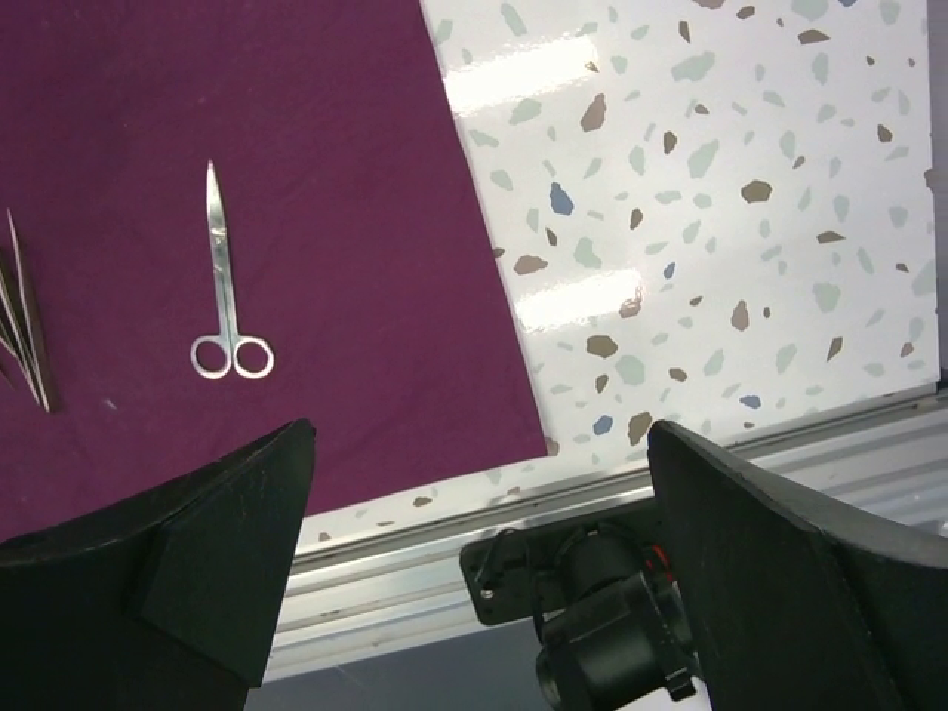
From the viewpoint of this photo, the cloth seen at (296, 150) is 34.5 cm away.
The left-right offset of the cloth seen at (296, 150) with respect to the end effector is 11.2 cm left.
